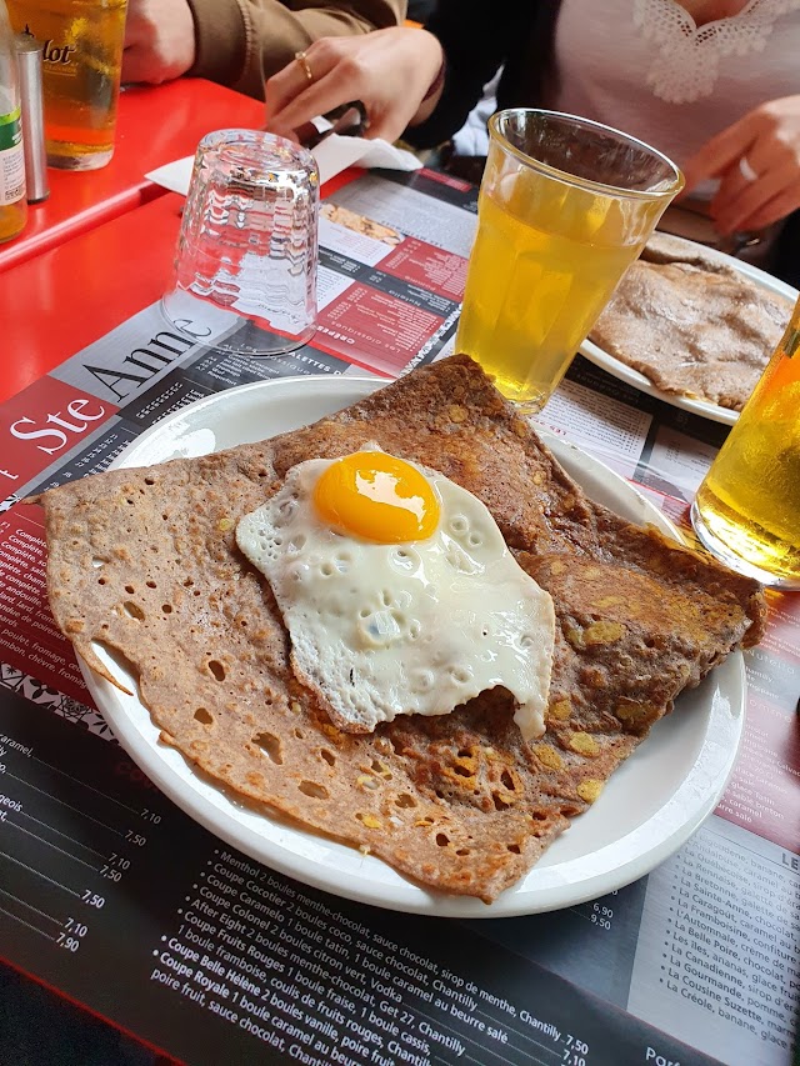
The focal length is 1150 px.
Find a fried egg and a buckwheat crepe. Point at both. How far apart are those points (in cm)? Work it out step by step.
Fried egg: at (399, 591), depth: about 44.6 cm
Buckwheat crepe: at (411, 766), depth: about 42.0 cm
Gap in the image plane: about 6.3 cm
Depth gap = 44.6 - 42.0 = 2.6 cm
Distance = sqrt(gap in the image plane^2 + depth gap^2) = sqrt(6.3^2 + 2.6^2) = 6.8 cm
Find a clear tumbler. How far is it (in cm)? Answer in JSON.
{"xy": [249, 243], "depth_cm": 62.4}
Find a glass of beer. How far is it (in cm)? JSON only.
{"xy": [554, 241], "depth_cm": 54.8}
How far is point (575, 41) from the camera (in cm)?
90.4
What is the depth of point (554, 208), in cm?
54.2
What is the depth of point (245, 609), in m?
0.448
